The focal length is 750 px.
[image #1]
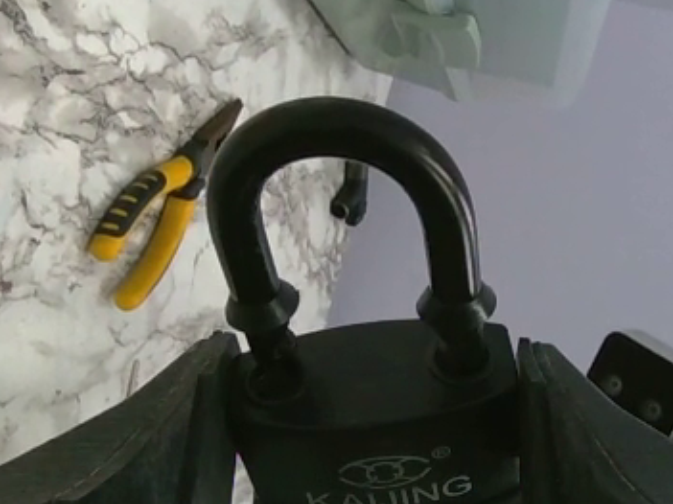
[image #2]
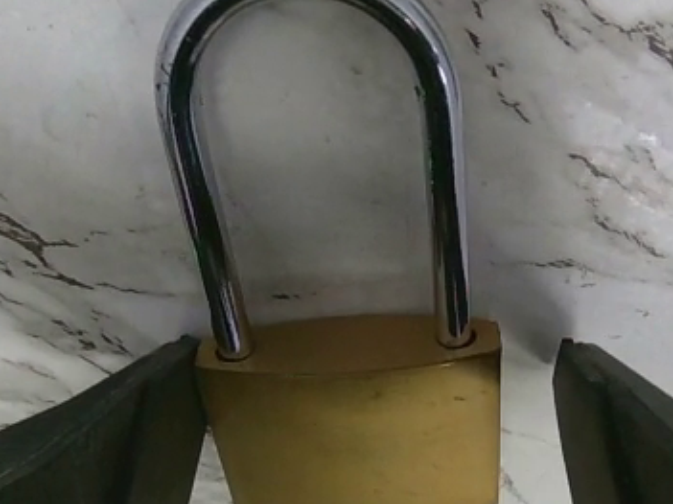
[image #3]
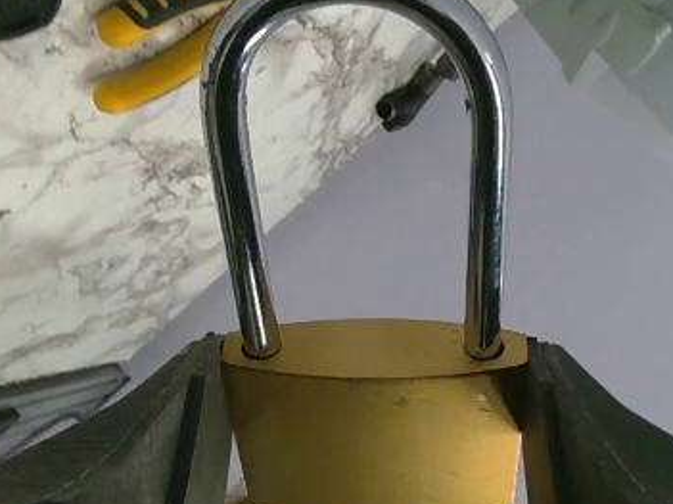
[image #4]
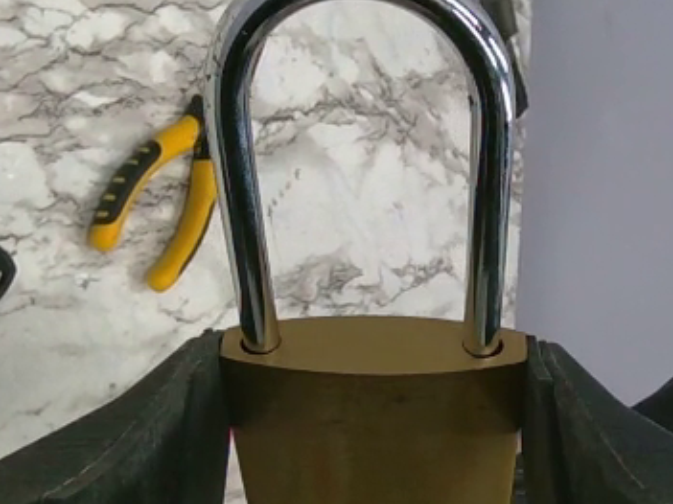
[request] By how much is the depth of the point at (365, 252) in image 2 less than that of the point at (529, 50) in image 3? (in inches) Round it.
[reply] 26 in
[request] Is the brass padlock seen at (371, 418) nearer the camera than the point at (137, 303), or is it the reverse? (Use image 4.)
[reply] The brass padlock seen at (371, 418)
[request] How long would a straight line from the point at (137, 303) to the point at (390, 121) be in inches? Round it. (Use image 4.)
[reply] Roughly 10 in
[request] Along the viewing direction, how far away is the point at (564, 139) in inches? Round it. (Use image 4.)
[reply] Roughly 31 in
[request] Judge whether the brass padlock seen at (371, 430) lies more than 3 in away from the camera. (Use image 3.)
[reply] Yes
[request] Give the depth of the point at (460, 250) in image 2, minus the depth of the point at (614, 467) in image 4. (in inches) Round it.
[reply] 2 in
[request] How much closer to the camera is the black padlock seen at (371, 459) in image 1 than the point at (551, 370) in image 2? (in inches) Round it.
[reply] 1 in
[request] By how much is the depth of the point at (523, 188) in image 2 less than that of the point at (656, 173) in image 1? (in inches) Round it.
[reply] 28 in
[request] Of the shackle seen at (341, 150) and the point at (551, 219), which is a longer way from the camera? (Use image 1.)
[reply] The point at (551, 219)
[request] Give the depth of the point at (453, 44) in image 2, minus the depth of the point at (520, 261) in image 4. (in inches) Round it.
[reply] -27 in
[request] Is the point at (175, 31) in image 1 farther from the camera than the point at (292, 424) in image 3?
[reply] Yes
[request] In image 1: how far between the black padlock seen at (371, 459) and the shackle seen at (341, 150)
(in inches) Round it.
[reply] Roughly 2 in
